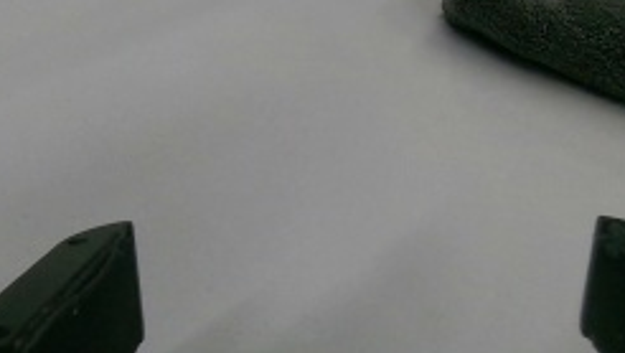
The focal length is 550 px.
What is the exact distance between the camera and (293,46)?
0.637 ft

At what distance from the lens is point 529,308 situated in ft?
0.464

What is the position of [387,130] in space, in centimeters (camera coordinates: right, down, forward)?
(2.3, -1.4, 17.5)

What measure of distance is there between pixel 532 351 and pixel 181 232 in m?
0.094

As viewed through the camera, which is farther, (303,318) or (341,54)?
(341,54)

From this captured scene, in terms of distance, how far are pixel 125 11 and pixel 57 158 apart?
6.8 centimetres

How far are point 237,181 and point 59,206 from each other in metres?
0.048

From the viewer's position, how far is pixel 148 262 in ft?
0.455

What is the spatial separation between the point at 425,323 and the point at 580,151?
8.4 centimetres

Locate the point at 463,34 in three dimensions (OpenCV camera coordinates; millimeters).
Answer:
(56, -52, 208)

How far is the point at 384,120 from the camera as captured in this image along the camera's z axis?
17.7cm

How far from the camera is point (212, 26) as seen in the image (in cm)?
19.7

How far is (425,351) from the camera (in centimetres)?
13.1

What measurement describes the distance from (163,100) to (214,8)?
48mm

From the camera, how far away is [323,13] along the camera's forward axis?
207mm

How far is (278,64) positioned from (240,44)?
16 mm

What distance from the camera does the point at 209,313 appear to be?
13.2 cm

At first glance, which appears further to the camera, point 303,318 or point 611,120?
point 611,120

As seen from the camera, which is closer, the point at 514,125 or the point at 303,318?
the point at 303,318

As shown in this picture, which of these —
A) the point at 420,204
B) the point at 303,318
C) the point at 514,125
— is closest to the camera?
the point at 303,318

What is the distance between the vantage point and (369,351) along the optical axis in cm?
13.0

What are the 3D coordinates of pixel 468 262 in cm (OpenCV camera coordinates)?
(4.2, 2.3, 14.8)

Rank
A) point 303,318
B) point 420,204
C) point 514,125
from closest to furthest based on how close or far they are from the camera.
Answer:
1. point 303,318
2. point 420,204
3. point 514,125
